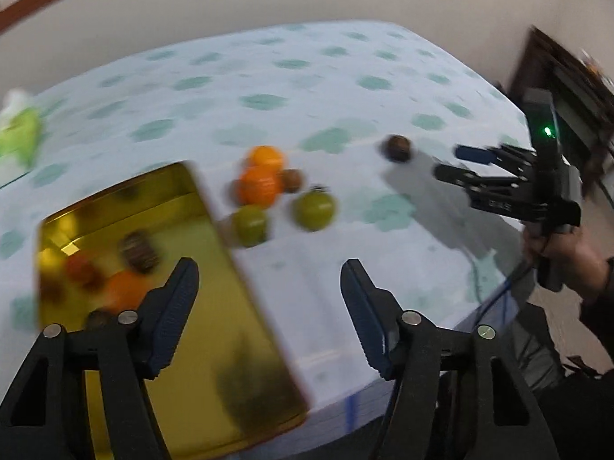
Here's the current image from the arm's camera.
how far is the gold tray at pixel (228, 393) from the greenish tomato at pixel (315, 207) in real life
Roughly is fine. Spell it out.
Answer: Seventeen centimetres.
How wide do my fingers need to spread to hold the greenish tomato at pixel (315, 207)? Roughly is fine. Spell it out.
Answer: Four centimetres.
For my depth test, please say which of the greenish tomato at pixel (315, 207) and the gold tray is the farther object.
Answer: The greenish tomato.
